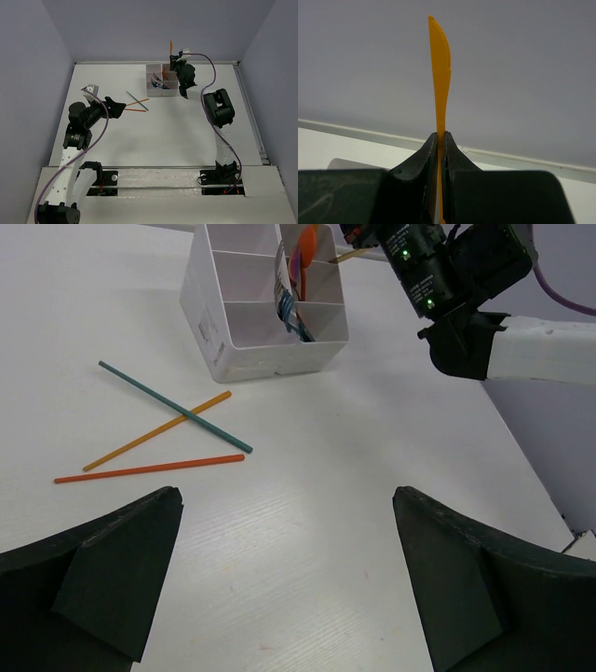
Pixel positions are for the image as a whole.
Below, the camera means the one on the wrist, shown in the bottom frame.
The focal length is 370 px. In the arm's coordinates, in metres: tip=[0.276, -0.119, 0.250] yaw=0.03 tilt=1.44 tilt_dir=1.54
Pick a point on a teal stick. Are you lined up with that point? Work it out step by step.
Teal stick: pixel (177, 407)
Spot straight below the gripper: (177, 591)
Error right in the image ≈ -0.034 m
Error up in the image ≈ 0.189 m
Image right, in the arm's axes = (cos(yaw), sin(yaw)) = (cos(0.03), sin(0.03)) = (1.000, 0.030)
Image up, in the arm's axes = (-sin(yaw), cos(yaw)) = (-0.030, 1.000)
Move = error right × image right + error up × image up = -0.034 × (1.000, 0.030) + 0.189 × (-0.030, 1.000) = (-0.040, 0.188) m
New position = tip + move = (0.276, -0.119) + (-0.040, 0.188) = (0.236, 0.069) m
Distance to move = √((-0.040)² + 0.188²) = 0.192 m
Lined up (within 0.02 m)? 0.192 ≥ 0.02, so no
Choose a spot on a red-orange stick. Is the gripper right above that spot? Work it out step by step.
Red-orange stick: pixel (149, 469)
Spot straight below the gripper: (177, 591)
Error right in the image ≈ -0.048 m
Error up in the image ≈ 0.113 m
Image right, in the arm's axes = (cos(yaw), sin(yaw)) = (cos(0.03), sin(0.03)) = (1.000, 0.030)
Image up, in the arm's axes = (-sin(yaw), cos(yaw)) = (-0.030, 1.000)
Move = error right × image right + error up × image up = -0.048 × (1.000, 0.030) + 0.113 × (-0.030, 1.000) = (-0.051, 0.112) m
New position = tip + move = (0.276, -0.119) + (-0.051, 0.112) = (0.225, -0.007) m
Distance to move = √((-0.051)² + 0.112²) = 0.123 m
Lined up (within 0.02 m)? 0.123 ≥ 0.02, so no
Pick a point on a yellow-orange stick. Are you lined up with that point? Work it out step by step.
Yellow-orange stick: pixel (139, 441)
Spot straight below the gripper: (177, 591)
Error right in the image ≈ -0.063 m
Error up in the image ≈ 0.143 m
Image right, in the arm's axes = (cos(yaw), sin(yaw)) = (cos(0.03), sin(0.03)) = (1.000, 0.030)
Image up, in the arm's axes = (-sin(yaw), cos(yaw)) = (-0.030, 1.000)
Move = error right × image right + error up × image up = -0.063 × (1.000, 0.030) + 0.143 × (-0.030, 1.000) = (-0.067, 0.141) m
New position = tip + move = (0.276, -0.119) + (-0.067, 0.141) = (0.209, 0.022) m
Distance to move = √((-0.067)² + 0.141²) = 0.156 m
Lined up (within 0.02 m)? 0.156 ≥ 0.02, so no
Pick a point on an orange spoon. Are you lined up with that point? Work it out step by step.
Orange spoon: pixel (305, 247)
Spot straight below the gripper: (177, 591)
Error right in the image ≈ 0.053 m
Error up in the image ≈ 0.347 m
Image right, in the arm's axes = (cos(yaw), sin(yaw)) = (cos(0.03), sin(0.03)) = (1.000, 0.030)
Image up, in the arm's axes = (-sin(yaw), cos(yaw)) = (-0.030, 1.000)
Move = error right × image right + error up × image up = 0.053 × (1.000, 0.030) + 0.347 × (-0.030, 1.000) = (0.043, 0.349) m
New position = tip + move = (0.276, -0.119) + (0.043, 0.349) = (0.319, 0.230) m
Distance to move = √(0.043² + 0.349²) = 0.352 m
Lined up (within 0.02 m)? 0.352 ≥ 0.02, so no
